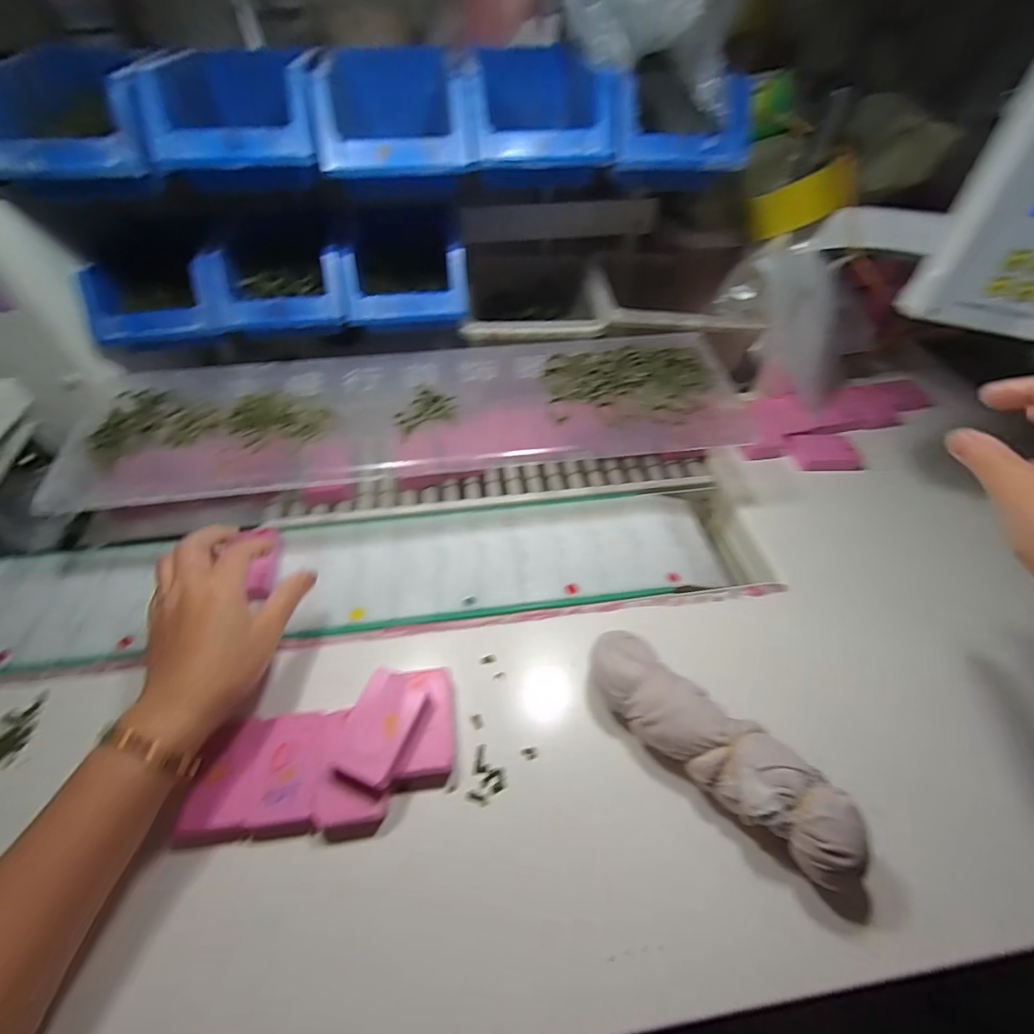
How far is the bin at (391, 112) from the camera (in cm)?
45.3
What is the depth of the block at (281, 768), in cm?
32.7
